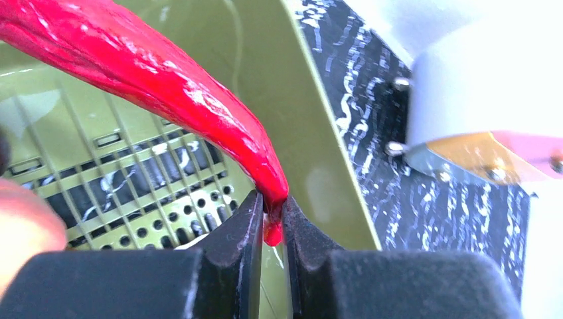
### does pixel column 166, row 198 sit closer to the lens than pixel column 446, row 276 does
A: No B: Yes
A

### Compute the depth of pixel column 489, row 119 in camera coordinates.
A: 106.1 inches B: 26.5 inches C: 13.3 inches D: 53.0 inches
C

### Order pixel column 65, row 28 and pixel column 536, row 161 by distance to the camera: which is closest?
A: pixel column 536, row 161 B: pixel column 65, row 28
B

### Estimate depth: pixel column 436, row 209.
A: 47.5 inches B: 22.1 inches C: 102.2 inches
B

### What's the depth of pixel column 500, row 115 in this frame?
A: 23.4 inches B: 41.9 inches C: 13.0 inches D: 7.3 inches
C

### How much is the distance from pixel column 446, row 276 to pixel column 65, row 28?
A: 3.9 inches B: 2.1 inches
A

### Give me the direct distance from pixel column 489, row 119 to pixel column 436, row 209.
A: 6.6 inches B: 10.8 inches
B

